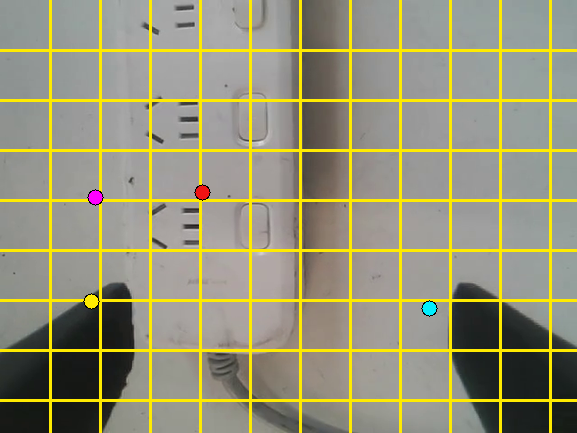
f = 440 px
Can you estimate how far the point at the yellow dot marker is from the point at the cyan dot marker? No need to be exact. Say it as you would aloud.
thirteen centimetres
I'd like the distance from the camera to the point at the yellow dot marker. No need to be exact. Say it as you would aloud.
ten centimetres
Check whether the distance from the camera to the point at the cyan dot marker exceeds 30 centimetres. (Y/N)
N
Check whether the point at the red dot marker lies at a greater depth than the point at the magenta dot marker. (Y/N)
N
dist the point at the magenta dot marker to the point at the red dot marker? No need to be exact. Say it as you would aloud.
eight centimetres
